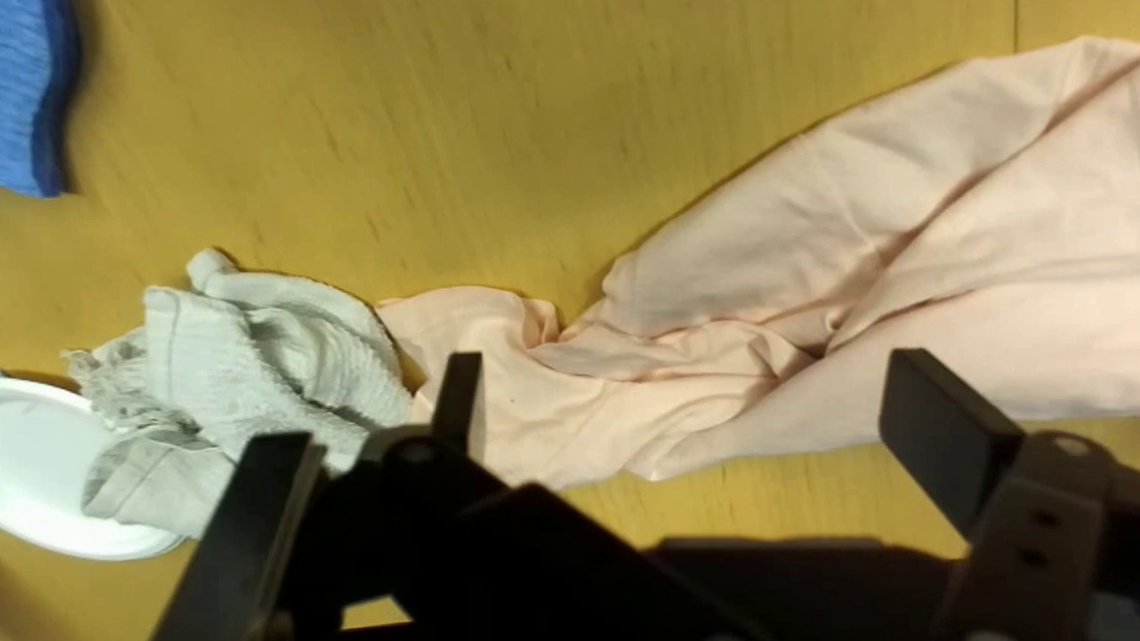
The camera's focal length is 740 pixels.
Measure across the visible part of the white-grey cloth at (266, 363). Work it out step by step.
Actual size ≈ 15.3 cm
Endpoints: (120, 430), (374, 314)
Size in the image = sqrt((374 - 120)^2 + (430 - 314)^2) = 279 px
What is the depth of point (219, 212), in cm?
37.3
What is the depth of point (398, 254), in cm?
37.8
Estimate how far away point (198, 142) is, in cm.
35.2
